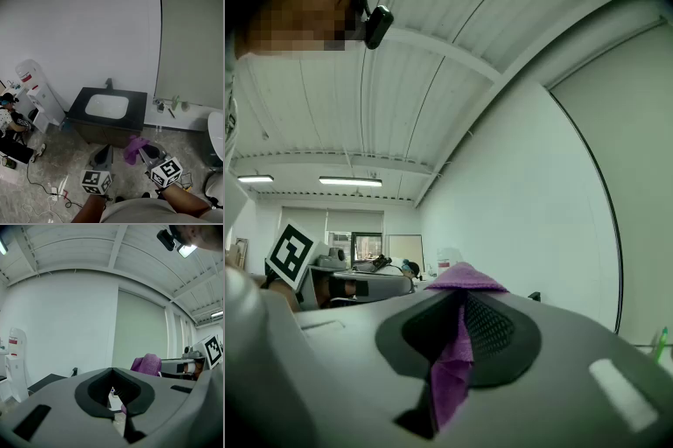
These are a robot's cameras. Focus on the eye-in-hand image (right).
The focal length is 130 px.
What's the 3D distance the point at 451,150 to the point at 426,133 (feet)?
~1.5 ft
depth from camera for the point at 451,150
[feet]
~6.2 ft
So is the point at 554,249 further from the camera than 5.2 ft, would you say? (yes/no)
No
